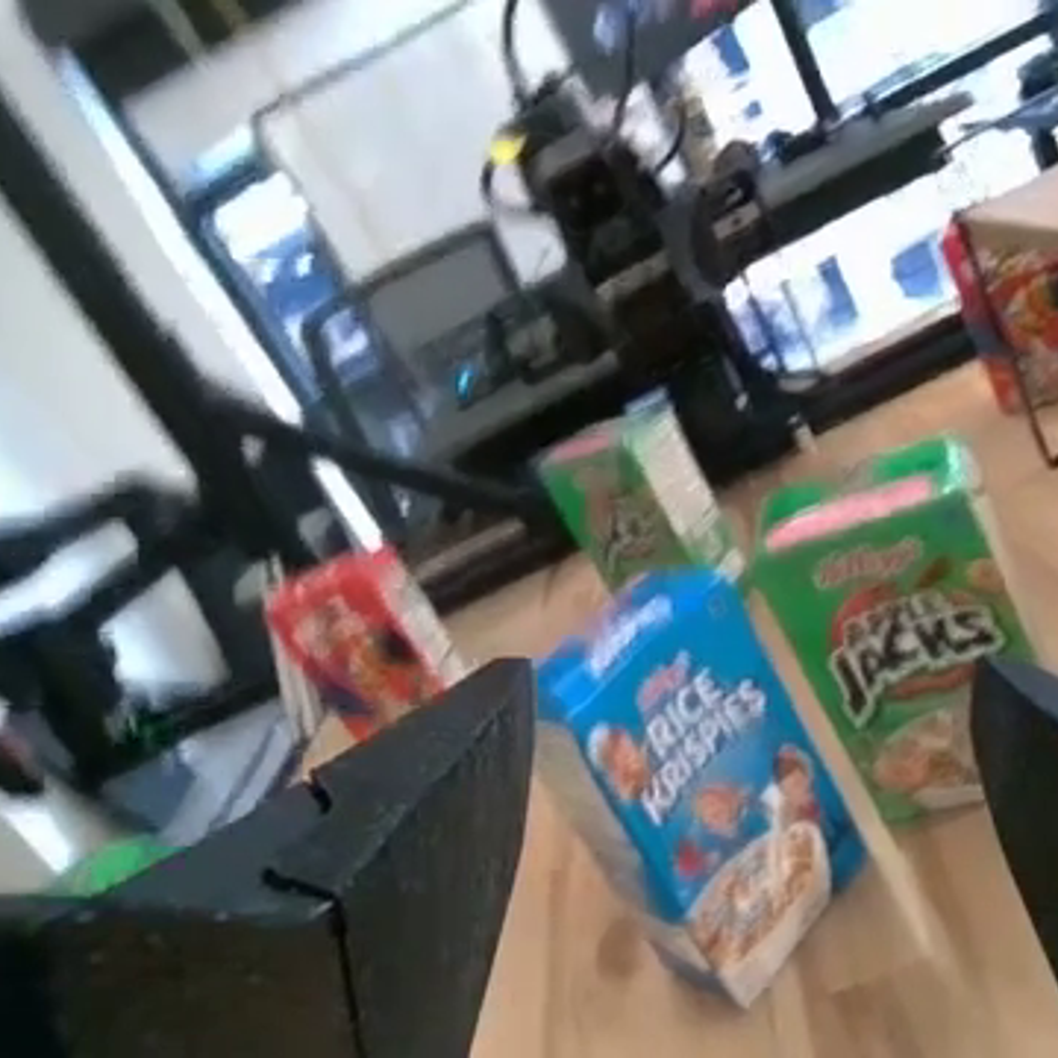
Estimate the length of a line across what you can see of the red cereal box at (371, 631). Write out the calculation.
Actual size ≈ 8.3 cm
Endpoints: (304, 672), (425, 599)
Size in pixels = √((425 - 304)² + (672 - 599)²) = 141 px
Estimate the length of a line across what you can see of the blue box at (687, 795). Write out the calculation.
Actual size ≈ 8.0 cm
Endpoints: (596, 856), (802, 720)
Size in pixels = √((802 - 596)² + (856 - 720)²) = 247 px
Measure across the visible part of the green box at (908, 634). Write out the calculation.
Actual size ≈ 7.0 cm
Endpoints: (803, 670), (1012, 600)
Size in pixels = √((1012 - 803)² + (670 - 600)²) = 220 px
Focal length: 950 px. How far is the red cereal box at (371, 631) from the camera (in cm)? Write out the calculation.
Depth = focal length × actual size / size in pixels = 950 × 8.3 / 141 = 55.9 cm
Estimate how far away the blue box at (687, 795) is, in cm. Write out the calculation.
Depth = focal length × actual size / size in pixels = 950 × 8.0 / 247 = 30.8 cm
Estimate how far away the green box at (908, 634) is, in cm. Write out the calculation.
Depth = focal length × actual size / size in pixels = 950 × 7.0 / 220 = 30.2 cm
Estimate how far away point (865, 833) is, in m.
0.349
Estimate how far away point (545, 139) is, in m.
0.588
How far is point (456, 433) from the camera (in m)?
1.188
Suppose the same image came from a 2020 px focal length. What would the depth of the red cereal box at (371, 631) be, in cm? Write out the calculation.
Depth = focal length × actual size / size in pixels = 2020 × 8.3 / 141 = 118.9 cm
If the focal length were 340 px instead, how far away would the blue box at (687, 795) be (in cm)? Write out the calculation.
Depth = focal length × actual size / size in pixels = 340 × 8.0 / 247 = 11.0 cm
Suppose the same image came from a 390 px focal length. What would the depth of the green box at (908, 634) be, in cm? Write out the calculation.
Depth = focal length × actual size / size in pixels = 390 × 7.0 / 220 = 12.4 cm
